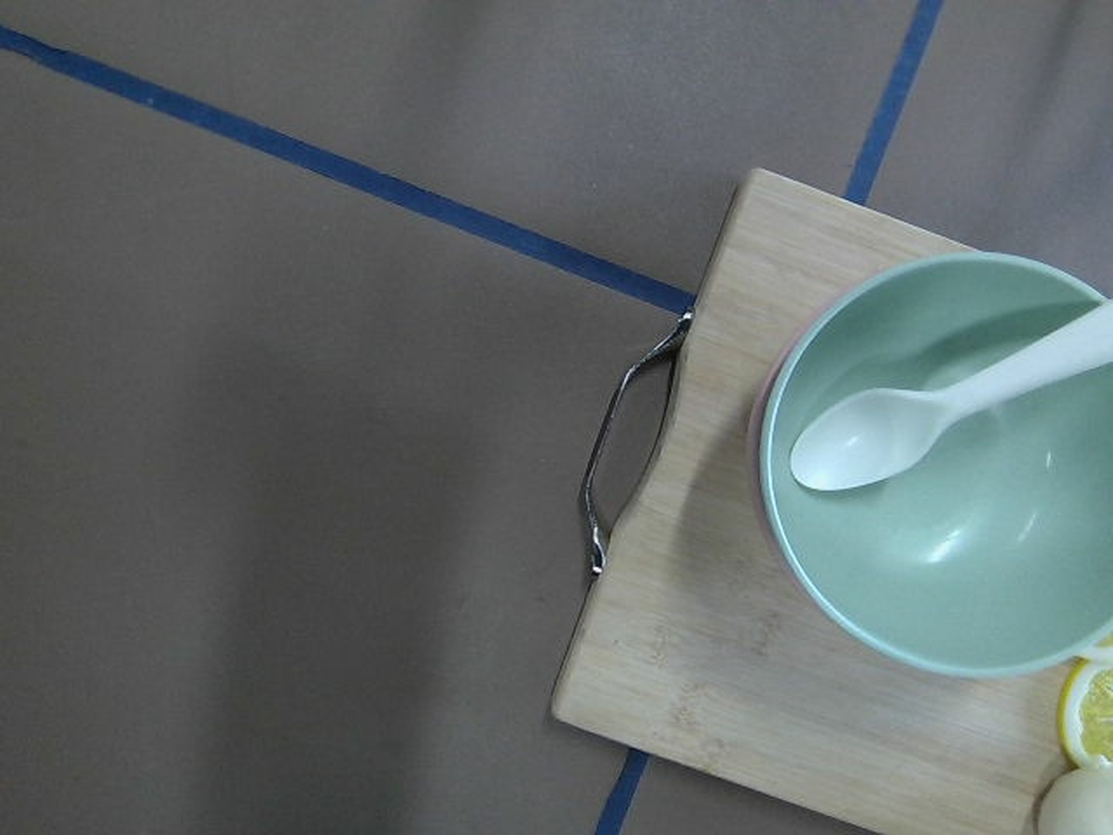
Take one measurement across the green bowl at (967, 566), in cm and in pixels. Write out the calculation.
Physical size: about 13.2 cm
Edges: (935, 258), (935, 670)
Size in the image = 670 - 258 = 412 px
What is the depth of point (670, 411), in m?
0.329
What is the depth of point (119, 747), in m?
0.331
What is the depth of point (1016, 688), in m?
0.334
